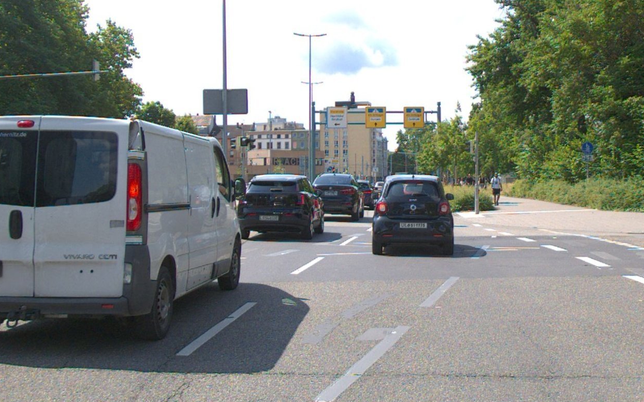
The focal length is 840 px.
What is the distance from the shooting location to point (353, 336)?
8.02 metres

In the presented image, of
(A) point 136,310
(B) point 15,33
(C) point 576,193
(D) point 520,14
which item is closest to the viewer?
(A) point 136,310

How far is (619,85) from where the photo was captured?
1562 inches

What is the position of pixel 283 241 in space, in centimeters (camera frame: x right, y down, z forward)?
(-87, 89, 1947)

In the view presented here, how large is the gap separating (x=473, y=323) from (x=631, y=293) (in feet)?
10.9

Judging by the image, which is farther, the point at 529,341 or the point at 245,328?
the point at 245,328

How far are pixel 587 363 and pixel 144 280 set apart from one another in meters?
3.77

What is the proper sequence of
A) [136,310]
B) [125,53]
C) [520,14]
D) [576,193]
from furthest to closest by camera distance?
1. [125,53]
2. [520,14]
3. [576,193]
4. [136,310]

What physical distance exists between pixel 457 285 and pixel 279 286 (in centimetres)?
246

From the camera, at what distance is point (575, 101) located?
43100mm

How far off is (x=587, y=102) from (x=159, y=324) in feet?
110

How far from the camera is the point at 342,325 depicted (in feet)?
28.2

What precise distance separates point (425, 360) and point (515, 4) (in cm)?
5503

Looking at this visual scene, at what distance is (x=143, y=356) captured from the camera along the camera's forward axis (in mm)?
7173

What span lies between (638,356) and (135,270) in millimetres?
4350

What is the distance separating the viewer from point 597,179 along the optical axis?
39009 millimetres

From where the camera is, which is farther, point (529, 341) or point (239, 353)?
point (529, 341)

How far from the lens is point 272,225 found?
19870 millimetres

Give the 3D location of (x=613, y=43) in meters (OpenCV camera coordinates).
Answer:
(14.39, -7.44, 40.23)

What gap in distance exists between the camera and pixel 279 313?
939 cm

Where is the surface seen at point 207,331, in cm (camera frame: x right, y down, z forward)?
(-109, 120, 821)

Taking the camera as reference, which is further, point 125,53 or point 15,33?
point 125,53

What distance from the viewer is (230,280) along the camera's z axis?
1102 centimetres
